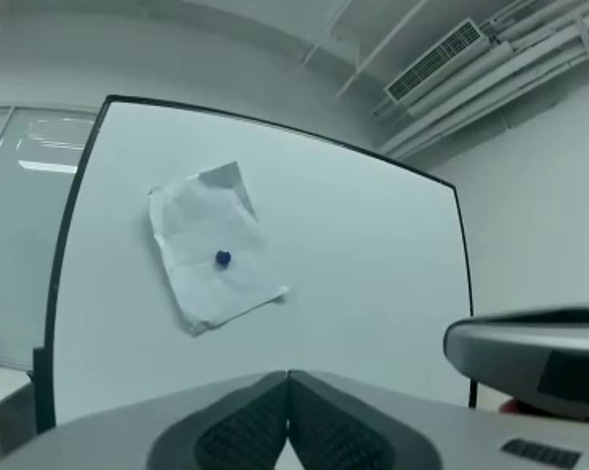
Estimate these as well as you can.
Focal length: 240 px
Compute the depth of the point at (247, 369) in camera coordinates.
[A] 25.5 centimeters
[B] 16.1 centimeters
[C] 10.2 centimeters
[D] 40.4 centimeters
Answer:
D
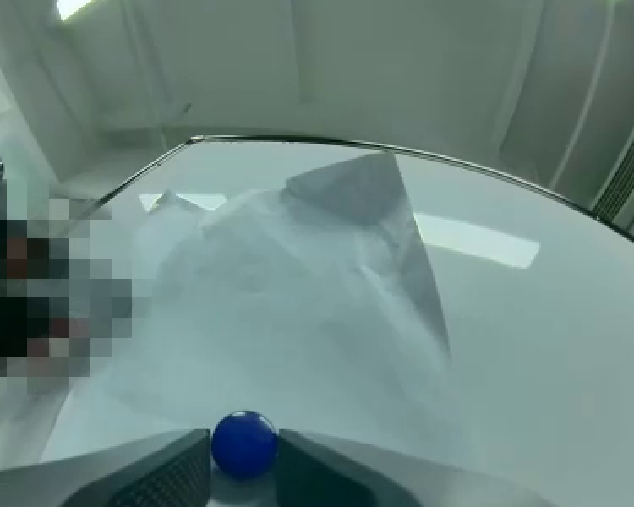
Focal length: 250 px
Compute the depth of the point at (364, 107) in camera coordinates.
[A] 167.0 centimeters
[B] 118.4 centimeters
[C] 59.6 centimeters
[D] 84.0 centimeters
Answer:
A
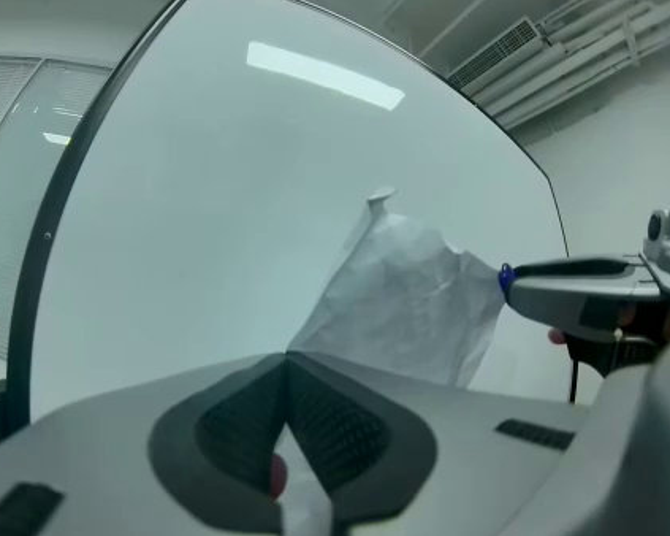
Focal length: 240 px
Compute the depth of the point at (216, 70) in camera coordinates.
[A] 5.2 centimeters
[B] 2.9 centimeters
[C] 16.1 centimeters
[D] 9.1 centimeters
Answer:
C
